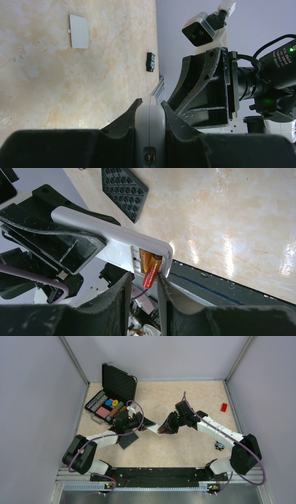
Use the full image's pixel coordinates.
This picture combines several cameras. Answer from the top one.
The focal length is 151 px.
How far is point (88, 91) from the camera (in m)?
0.277
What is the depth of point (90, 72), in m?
0.278
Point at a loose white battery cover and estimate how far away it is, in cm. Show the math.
Location: (79, 31)
Endpoints: (77, 16), (77, 48)
Span in pixels = 48 - 16 = 32 px
Physical span ~ 5.1 cm
Depth = focal length * physical span / span in pixels = 151 * 5.1 / 32 = 24.1 cm
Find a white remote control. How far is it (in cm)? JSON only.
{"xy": [150, 120], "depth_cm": 7.9}
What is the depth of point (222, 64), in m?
0.193
